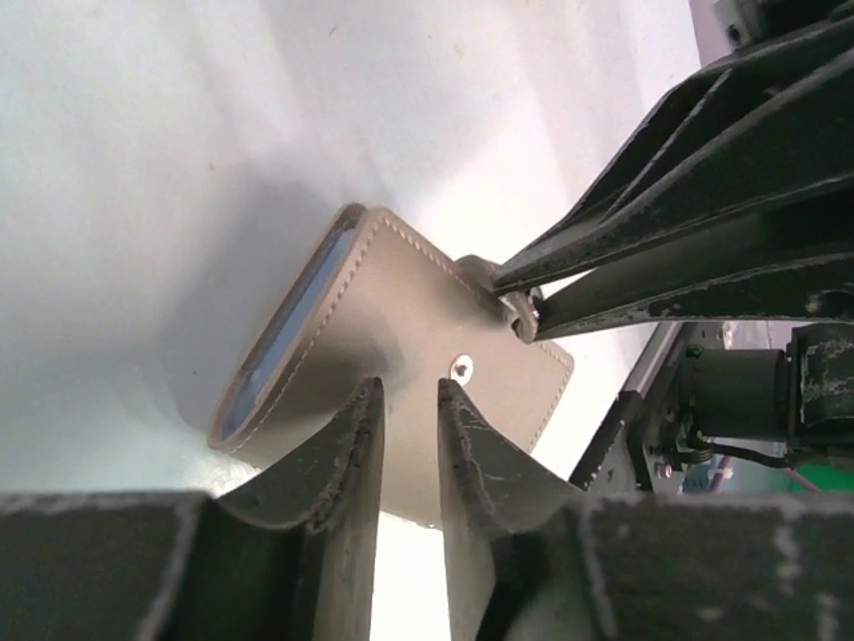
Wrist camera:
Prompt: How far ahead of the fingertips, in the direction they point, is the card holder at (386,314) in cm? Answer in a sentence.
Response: Looking down the gripper's axis, the fingertips are behind the card holder by 1.5 cm.

